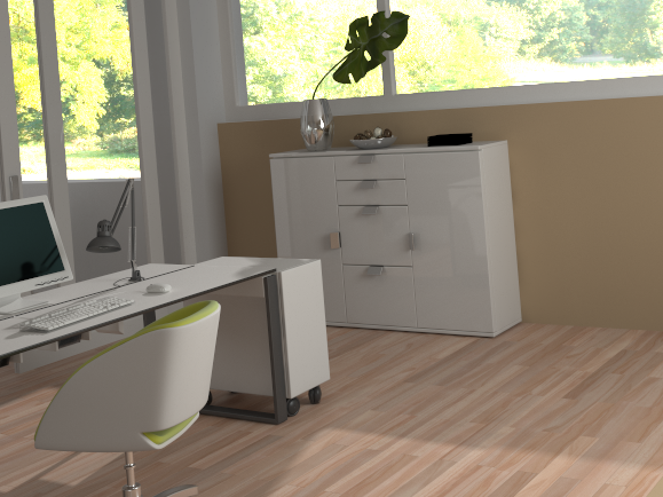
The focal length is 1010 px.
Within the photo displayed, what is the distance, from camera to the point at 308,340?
15.9 feet

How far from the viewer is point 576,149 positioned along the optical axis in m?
5.70

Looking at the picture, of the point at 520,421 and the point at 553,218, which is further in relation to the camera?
the point at 553,218

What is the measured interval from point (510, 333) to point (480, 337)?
0.57 ft

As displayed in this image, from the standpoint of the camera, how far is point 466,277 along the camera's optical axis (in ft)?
19.2

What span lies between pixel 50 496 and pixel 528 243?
3028 millimetres

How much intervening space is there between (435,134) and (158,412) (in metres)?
3.40

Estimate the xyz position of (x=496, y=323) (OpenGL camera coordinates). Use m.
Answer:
(0.94, -0.42, -5.83)

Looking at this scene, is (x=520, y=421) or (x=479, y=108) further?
(x=479, y=108)

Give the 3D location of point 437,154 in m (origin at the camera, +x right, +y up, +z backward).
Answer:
(0.61, 0.54, -5.81)

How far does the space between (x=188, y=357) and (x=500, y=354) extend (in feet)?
8.56

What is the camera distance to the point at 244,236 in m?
7.27

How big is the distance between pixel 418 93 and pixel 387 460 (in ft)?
9.34

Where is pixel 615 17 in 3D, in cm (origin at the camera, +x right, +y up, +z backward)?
(161, 129, -552)

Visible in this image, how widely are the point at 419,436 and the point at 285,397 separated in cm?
69

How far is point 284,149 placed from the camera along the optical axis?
693cm

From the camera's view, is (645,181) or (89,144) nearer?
(645,181)

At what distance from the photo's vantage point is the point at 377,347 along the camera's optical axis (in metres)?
5.89

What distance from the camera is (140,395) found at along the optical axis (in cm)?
326

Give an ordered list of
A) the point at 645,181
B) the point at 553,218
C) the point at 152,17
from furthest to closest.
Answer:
the point at 152,17 → the point at 553,218 → the point at 645,181

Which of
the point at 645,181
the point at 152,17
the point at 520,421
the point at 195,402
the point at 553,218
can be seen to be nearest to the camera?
the point at 195,402

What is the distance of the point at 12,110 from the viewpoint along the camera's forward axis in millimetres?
5944

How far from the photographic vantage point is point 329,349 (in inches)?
234
